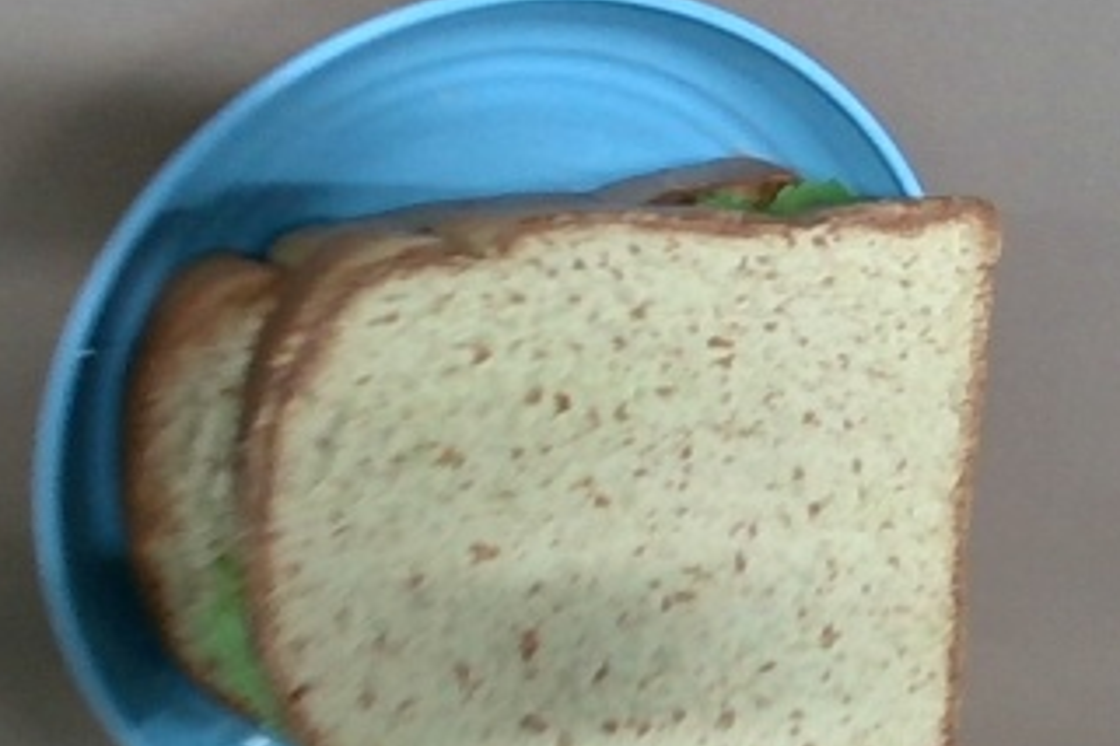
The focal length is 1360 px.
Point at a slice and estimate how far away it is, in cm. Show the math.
Pixel: (610, 485)
Edge pixels: (244, 525), (968, 500)
Span in pixels = √((968 − 244)² + (525 − 500)²) = 724 px
Real span ≈ 12.7 cm
Distance = focal length × real span / span in pixels = 1360 × 12.7 / 724 = 23.9 cm
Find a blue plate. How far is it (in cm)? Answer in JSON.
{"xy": [547, 82], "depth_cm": 27.0}
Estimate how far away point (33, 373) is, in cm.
26.6
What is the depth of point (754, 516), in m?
0.23
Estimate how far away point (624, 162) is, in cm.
28.5
